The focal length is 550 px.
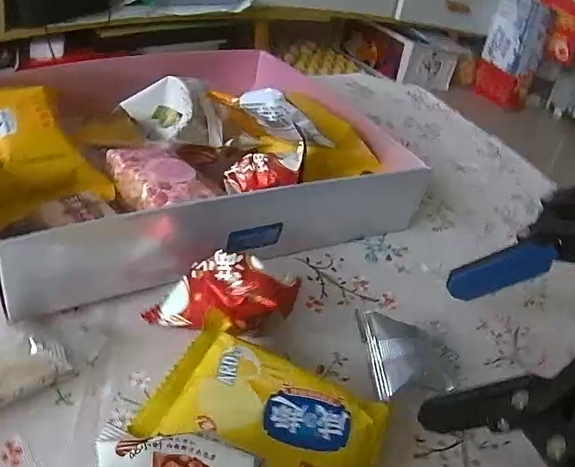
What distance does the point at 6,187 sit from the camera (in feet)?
0.843

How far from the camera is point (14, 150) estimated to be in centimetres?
26.2

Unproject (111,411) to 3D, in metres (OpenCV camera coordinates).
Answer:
(-0.069, 0.069, 0.199)

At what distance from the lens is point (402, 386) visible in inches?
9.07

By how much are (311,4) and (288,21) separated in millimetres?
200

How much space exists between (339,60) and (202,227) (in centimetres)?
140.8

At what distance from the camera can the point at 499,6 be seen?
5.280 feet

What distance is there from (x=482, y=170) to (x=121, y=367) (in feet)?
1.194

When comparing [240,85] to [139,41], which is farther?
[139,41]

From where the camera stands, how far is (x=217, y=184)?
0.289 metres

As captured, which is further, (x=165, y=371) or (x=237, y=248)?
(x=237, y=248)

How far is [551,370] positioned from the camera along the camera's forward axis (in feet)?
0.912

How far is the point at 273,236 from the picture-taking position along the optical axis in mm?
279

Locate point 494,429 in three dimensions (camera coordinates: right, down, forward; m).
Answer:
(0.078, 0.066, 0.182)

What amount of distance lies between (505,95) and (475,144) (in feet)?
4.494

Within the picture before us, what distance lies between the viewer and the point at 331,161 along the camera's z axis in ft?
1.073

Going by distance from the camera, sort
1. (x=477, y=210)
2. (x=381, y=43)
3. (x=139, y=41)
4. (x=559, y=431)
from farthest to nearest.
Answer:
(x=381, y=43) > (x=139, y=41) > (x=477, y=210) > (x=559, y=431)

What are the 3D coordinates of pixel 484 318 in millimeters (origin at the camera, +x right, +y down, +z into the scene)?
(113, 43, 298)

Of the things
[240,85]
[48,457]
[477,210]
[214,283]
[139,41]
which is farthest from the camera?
[139,41]

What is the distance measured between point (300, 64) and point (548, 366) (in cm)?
126.5

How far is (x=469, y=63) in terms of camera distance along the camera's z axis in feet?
5.592

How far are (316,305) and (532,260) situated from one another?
0.108 meters

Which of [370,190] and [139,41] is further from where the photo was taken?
[139,41]
